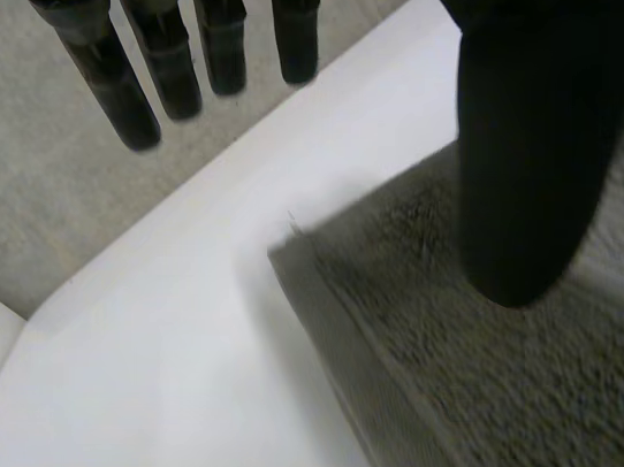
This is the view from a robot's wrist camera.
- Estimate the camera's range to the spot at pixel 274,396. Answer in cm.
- Somewhere near 17.2 centimeters.
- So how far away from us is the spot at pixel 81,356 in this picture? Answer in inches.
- It's 13.0 inches away.
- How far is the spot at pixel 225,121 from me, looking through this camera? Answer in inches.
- About 21.1 inches from the camera.
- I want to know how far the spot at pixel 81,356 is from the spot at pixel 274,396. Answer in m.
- Roughly 0.225 meters in a straight line.
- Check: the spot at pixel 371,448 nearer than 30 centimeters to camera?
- yes
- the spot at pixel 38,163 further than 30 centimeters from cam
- yes
